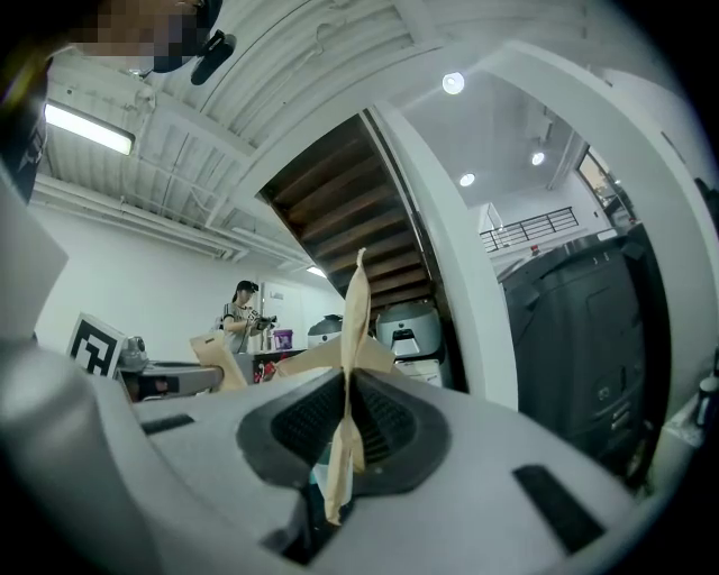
(1) Who is nearer to the camera, the spot at pixel (409,274) or the spot at pixel (344,147)?
Solution: the spot at pixel (344,147)
(2) Does the camera see the spot at pixel (240,244) at a greater distance than the spot at pixel (373,344)? Write 1 for yes and 0 for no.
Solution: 1
(3) Work out which of the spot at pixel (379,264) and the spot at pixel (379,365) is closer to the camera.
Solution: the spot at pixel (379,365)
(4) How far into the scene is the spot at pixel (278,185), counting from the camera, in metres?
Solution: about 1.59 m
(5) Estimate the real-world distance between the spot at pixel (240,244) and the spot at pixel (344,147). Use metres.
Solution: about 1.89 m
(6) Can you estimate how far the spot at pixel (373,344) is from the spot at pixel (278,185), in metres?
Solution: about 1.82 m
(7) Please compute the straight-line distance between the spot at pixel (379,365) and the spot at pixel (379,264). Use metres.
Solution: about 1.61 m
